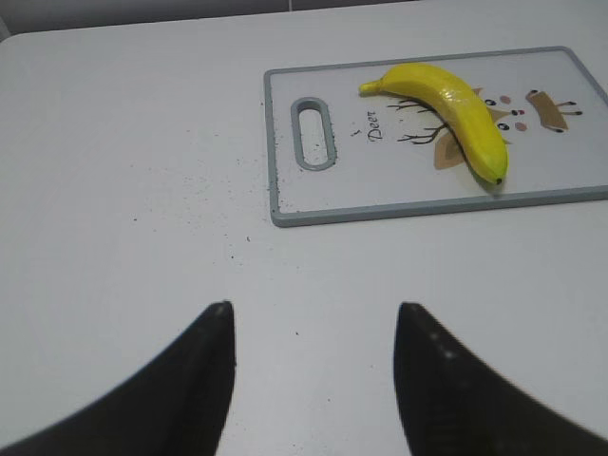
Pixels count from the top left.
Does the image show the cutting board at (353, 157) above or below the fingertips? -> Above.
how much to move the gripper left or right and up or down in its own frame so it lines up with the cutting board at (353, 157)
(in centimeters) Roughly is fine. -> Right 4 cm and down 4 cm.
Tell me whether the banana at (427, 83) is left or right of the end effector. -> Right.
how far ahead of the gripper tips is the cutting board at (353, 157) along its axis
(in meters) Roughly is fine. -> About 0.35 m.
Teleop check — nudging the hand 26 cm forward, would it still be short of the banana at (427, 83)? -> Yes.
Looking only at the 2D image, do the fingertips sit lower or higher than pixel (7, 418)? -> Higher.
